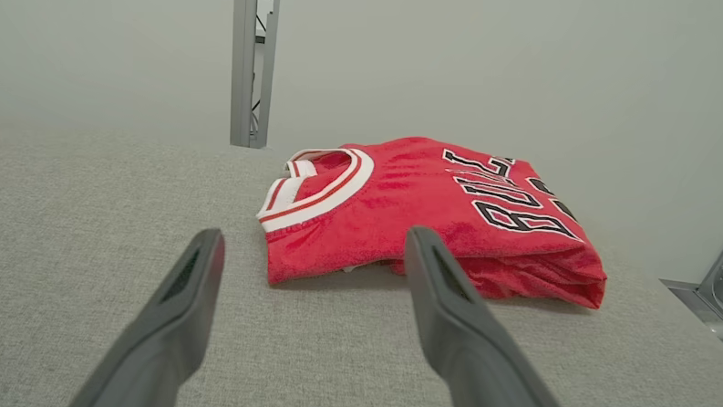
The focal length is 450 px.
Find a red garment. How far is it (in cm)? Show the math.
Location: (363, 191)
Edges: (263, 204), (581, 228)
Span in the image = √((581 − 263)² + (228 − 204)²) = 319 px
Actual span ≈ 22.4 cm
Distance = focal length × actual span ÷ span in the image = 450 × 22.4 ÷ 319 = 31.6 cm
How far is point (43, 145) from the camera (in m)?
0.431
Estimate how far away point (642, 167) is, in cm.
83.0
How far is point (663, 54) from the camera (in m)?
0.735
